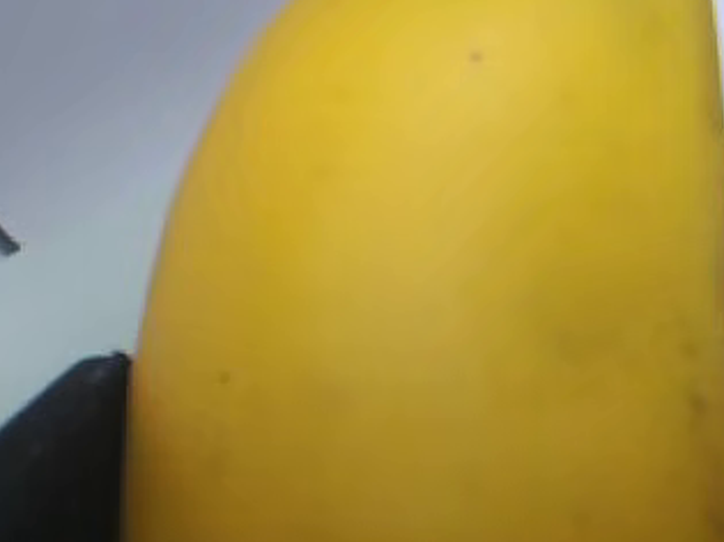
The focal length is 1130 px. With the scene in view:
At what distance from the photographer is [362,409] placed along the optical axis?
0.275 ft

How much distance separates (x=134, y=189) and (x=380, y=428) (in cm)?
22.4

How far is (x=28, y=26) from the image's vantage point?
0.234m

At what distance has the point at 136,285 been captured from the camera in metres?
0.246

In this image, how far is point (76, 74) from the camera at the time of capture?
25.2 cm

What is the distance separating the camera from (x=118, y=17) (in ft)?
0.805

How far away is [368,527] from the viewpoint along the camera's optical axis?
0.083 metres

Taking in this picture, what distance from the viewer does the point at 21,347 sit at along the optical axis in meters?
0.247

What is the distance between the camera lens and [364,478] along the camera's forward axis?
0.083 metres

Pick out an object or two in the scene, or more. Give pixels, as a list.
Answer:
- mango (449, 324)

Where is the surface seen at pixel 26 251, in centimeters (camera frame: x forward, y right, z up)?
(29.3, -8.5, 0.5)

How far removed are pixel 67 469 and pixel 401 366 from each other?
35 millimetres

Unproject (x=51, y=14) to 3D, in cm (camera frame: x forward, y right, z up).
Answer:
(23.5, -6.5, 5.3)
